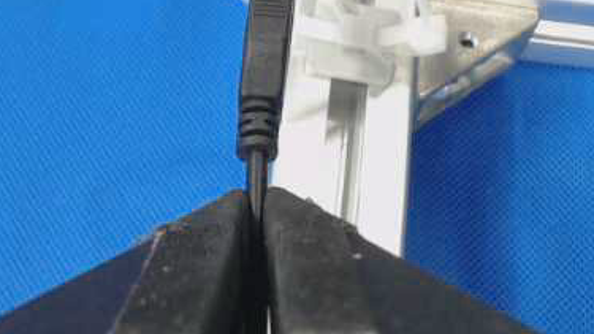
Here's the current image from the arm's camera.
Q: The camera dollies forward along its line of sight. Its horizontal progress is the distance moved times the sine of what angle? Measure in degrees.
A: 27°.
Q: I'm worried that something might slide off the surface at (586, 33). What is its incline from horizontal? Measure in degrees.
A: 89°.
